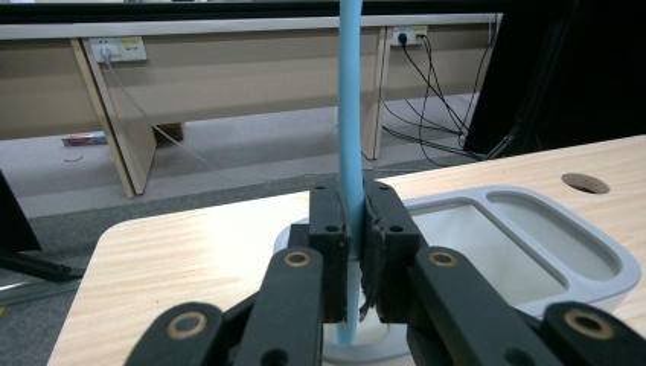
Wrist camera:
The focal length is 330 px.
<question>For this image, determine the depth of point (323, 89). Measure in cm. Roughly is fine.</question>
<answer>About 152 cm.</answer>
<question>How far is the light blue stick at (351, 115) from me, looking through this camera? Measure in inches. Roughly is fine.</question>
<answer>The camera is 4 in from the light blue stick at (351, 115).</answer>
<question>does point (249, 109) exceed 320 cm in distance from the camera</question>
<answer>no</answer>
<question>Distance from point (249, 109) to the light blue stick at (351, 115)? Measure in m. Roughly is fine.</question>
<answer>It's about 1.44 m.</answer>
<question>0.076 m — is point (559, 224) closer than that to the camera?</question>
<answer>no</answer>
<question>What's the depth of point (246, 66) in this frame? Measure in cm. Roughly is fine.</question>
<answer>136 cm from the camera.</answer>
